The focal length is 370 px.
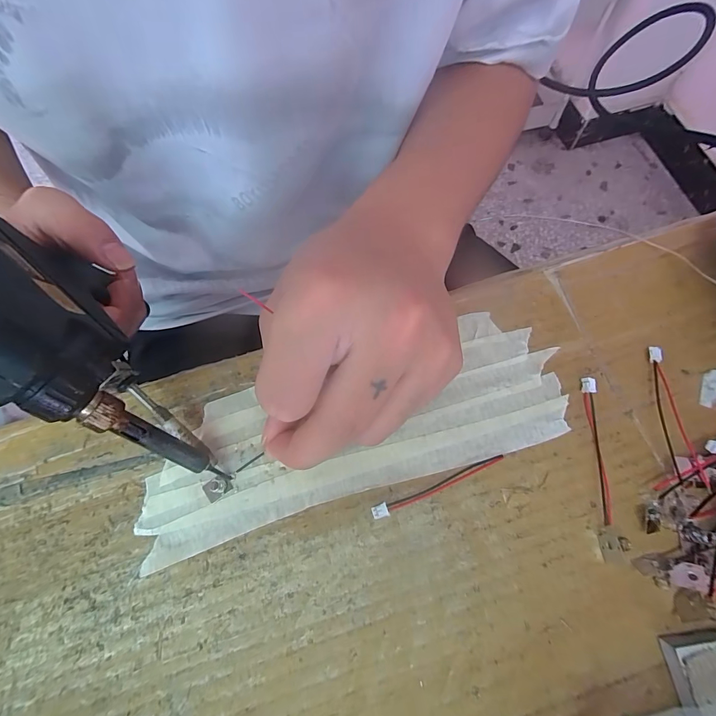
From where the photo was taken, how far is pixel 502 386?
0.181 m

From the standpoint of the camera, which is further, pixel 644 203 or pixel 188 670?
pixel 644 203

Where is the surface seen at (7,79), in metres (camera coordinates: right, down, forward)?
(-0.165, -0.132, 0.175)

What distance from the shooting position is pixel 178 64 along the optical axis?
0.183m

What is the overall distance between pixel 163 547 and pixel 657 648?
205 millimetres

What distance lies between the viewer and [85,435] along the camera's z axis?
178mm

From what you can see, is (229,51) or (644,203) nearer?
(229,51)

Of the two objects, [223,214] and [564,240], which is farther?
[564,240]

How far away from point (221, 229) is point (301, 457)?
0.214 meters

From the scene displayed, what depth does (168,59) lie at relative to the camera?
0.592ft

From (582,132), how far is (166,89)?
1356 mm

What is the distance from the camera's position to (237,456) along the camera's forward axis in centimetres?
17.4

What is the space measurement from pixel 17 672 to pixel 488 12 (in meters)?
0.387

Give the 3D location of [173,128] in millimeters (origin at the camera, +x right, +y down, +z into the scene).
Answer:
(-109, -136, 219)

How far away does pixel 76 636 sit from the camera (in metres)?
0.151

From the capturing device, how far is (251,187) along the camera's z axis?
244mm

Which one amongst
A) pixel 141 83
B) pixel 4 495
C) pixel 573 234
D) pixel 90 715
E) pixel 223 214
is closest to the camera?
pixel 90 715

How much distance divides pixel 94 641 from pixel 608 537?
0.709ft

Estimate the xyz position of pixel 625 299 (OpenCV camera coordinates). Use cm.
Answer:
(14.1, -3.1, 19.6)

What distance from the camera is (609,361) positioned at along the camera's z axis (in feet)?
0.603

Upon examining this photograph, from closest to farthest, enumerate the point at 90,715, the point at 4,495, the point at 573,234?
the point at 90,715, the point at 4,495, the point at 573,234

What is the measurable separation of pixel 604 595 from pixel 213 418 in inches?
7.30

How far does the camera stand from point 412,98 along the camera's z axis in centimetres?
22.8
